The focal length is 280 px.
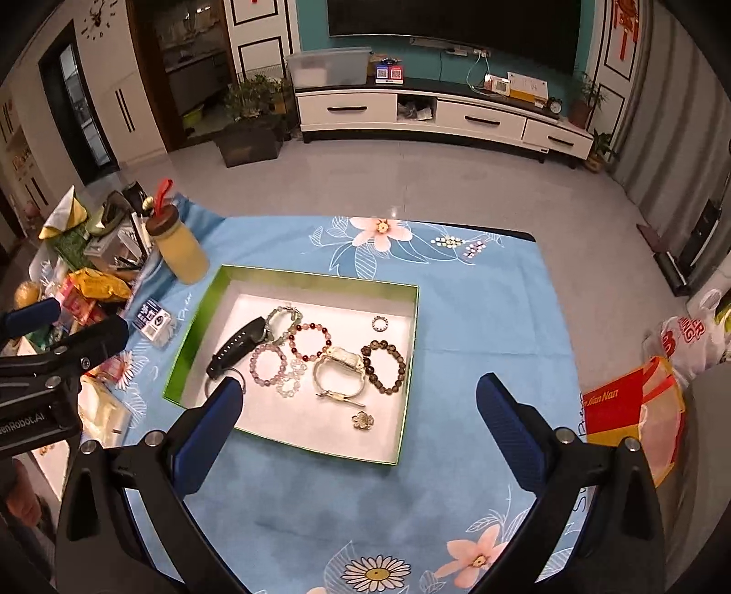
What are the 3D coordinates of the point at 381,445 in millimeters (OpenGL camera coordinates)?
(23, -170, -293)

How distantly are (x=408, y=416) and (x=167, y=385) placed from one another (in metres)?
0.292

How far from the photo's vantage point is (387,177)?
136.5 cm

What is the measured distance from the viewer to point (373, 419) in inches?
12.22

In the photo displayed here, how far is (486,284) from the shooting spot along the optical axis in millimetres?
417

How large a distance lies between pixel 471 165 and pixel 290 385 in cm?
162.1

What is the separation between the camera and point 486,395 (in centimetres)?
10.3

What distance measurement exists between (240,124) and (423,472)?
1984 millimetres

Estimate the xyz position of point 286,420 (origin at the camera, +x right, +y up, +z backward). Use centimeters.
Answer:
(-9.1, -15.0, -31.1)

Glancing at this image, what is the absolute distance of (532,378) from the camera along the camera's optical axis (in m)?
0.326

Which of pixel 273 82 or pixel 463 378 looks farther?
pixel 273 82

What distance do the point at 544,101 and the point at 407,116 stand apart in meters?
1.039

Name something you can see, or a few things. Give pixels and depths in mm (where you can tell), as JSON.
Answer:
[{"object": "small ring", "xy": [378, 323]}, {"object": "flower brooch", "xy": [362, 422], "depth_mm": 298}, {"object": "shallow green box", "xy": [193, 328], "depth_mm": 313}, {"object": "white plastic bag", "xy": [685, 338]}, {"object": "brown lid", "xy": [162, 221], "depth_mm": 337}, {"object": "black watch", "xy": [233, 345], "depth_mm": 337}]

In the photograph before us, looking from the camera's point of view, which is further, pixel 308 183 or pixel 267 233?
pixel 308 183

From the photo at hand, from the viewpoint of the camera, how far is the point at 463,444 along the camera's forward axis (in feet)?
0.943

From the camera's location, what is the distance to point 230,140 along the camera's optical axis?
1405 mm

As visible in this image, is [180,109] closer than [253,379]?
No

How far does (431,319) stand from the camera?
387mm
